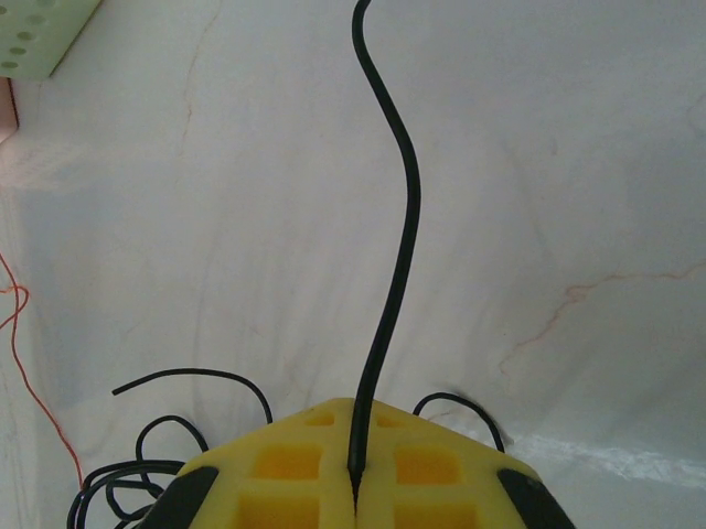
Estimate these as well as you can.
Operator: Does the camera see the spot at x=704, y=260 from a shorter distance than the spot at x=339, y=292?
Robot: Yes.
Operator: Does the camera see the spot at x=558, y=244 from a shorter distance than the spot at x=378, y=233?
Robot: Yes.
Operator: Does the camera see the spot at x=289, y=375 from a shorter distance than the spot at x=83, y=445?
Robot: Yes.
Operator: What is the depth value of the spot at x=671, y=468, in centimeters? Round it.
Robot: 10 cm.
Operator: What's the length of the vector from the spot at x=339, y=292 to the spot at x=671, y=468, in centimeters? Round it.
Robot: 10 cm.
